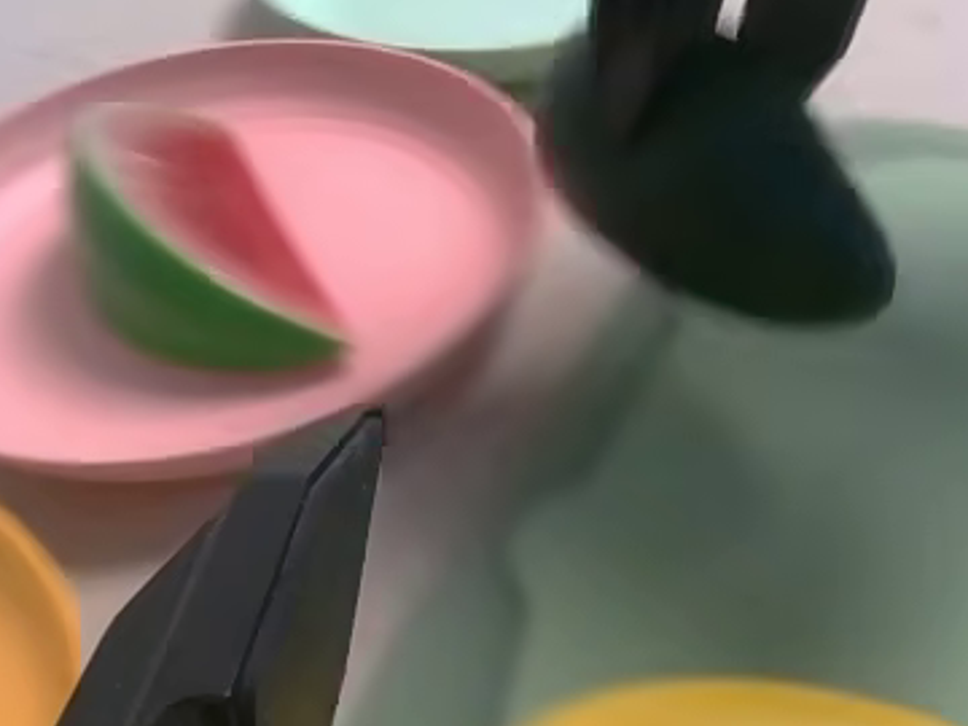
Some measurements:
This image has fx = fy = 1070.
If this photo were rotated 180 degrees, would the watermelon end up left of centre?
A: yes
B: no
B
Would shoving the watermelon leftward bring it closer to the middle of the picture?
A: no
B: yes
A
